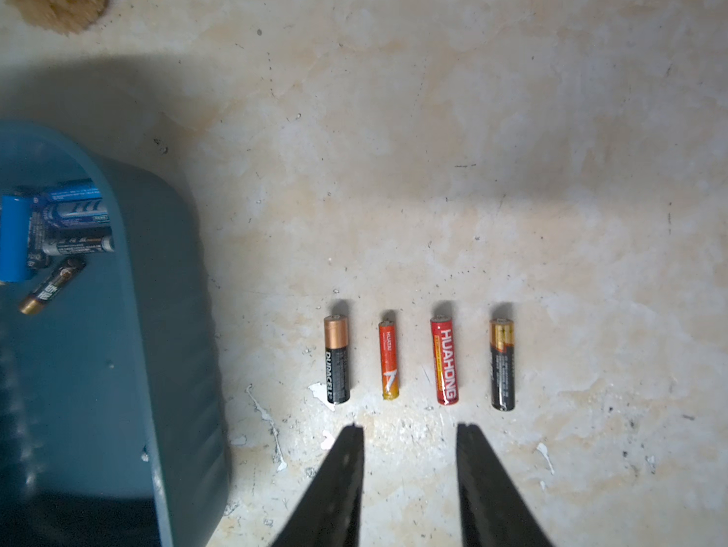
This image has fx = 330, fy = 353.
[request] Give me the side offset to the orange battery at pixel x=387, y=327, measured from the fingertips. Report lengths in millimeters.
[reply] Approximately 9 millimeters left.
[request] How far should you strafe to line up with the black-and-copper battery at pixel x=334, y=323, in millimeters?
[reply] 40 millimeters left to line up with the black-and-copper battery at pixel x=334, y=323.
[request] With 40 millimeters more along my pointing direction, would I still be short of the black-and-copper battery at pixel x=334, y=323? Return a boolean.
[reply] True
[request] Does the TCP fall short of the orange battery at pixel x=387, y=327 after 40 millimeters along its heading? Return a boolean.
[reply] True
